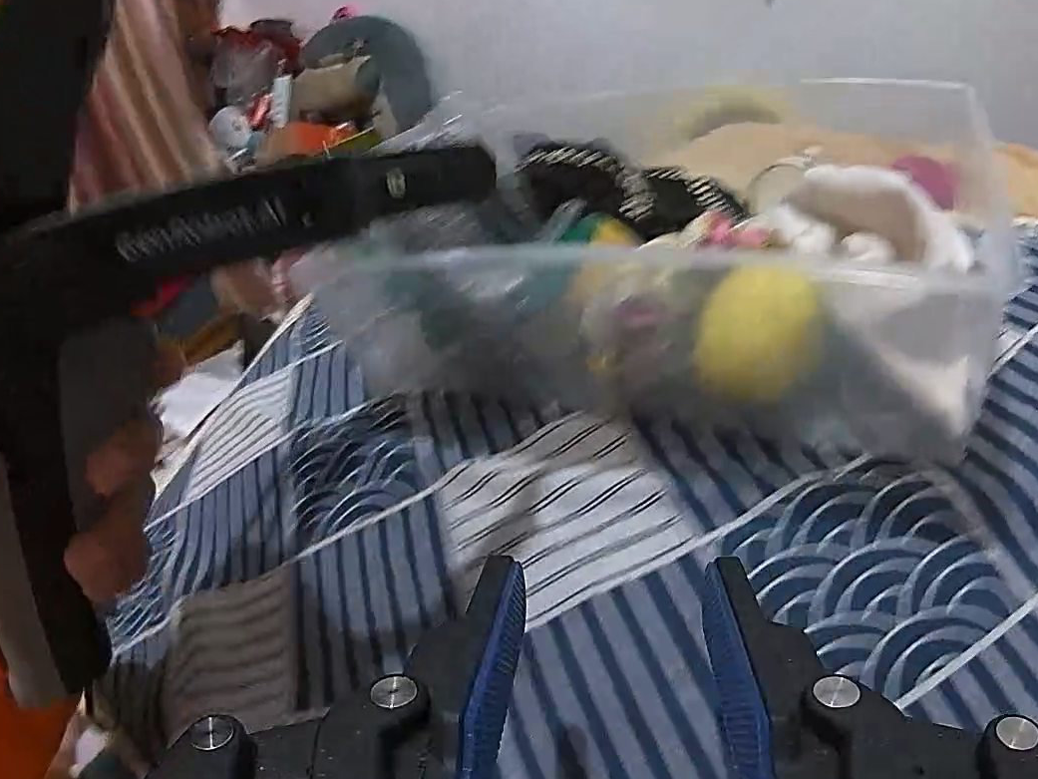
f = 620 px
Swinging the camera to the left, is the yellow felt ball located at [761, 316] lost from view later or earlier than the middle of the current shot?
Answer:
earlier
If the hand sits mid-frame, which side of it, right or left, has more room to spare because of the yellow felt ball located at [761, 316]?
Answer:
left
